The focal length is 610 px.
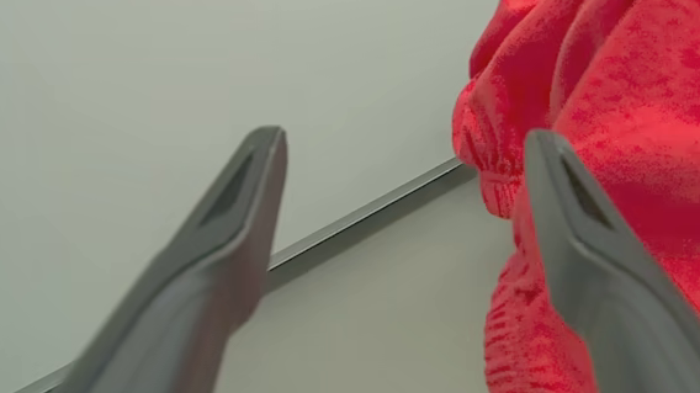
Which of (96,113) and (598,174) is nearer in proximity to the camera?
(598,174)

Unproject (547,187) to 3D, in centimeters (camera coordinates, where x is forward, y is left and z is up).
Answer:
(9.4, -3.1, 0.1)

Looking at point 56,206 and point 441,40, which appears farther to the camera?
point 441,40

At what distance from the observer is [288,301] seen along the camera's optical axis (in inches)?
31.24

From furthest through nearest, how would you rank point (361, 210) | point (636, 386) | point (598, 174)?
point (361, 210) > point (598, 174) > point (636, 386)

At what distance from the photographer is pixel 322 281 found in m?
0.812

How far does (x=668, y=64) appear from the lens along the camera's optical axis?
0.121m

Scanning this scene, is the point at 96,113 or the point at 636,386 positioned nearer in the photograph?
the point at 636,386

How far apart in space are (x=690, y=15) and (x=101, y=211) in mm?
566

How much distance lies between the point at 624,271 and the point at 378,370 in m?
0.657

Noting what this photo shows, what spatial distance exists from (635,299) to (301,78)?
589 mm

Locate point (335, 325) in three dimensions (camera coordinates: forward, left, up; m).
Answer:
(0.757, 0.015, -0.154)

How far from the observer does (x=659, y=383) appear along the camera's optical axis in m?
0.063

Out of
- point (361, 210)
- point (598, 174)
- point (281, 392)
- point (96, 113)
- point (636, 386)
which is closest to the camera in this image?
point (636, 386)

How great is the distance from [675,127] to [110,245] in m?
0.583

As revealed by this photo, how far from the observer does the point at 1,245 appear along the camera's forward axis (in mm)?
552

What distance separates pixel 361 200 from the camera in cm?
78.7

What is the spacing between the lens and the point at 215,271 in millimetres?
75

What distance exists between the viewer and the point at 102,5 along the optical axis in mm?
487

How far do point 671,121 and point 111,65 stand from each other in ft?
1.613

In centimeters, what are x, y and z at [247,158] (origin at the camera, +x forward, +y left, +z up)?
(9.3, 1.6, 0.6)

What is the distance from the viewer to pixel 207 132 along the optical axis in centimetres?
60.7

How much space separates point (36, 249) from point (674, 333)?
0.601 m
